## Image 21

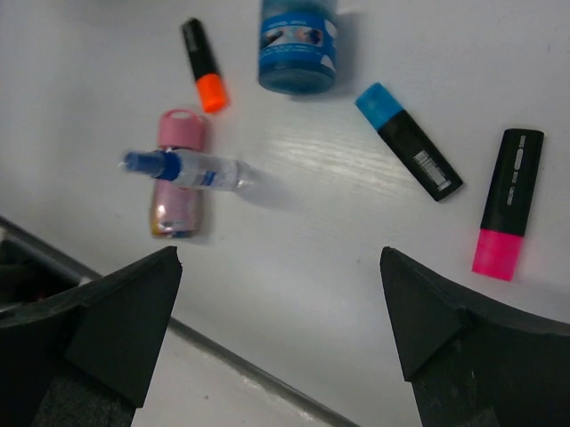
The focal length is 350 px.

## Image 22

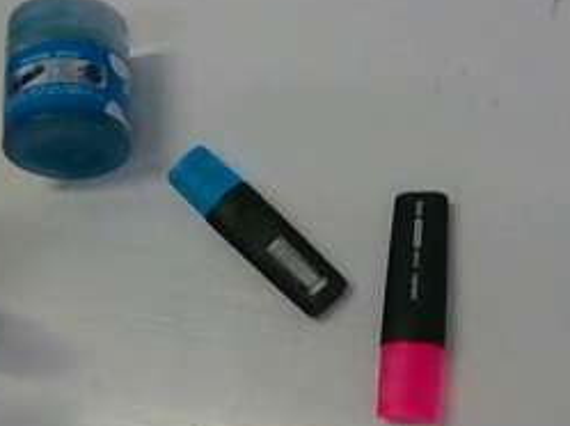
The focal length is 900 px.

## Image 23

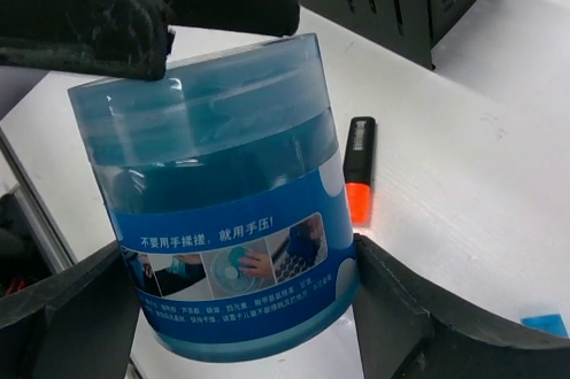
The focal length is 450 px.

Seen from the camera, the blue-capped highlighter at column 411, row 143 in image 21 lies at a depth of twenty-six centimetres.
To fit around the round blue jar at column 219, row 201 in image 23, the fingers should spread six centimetres.
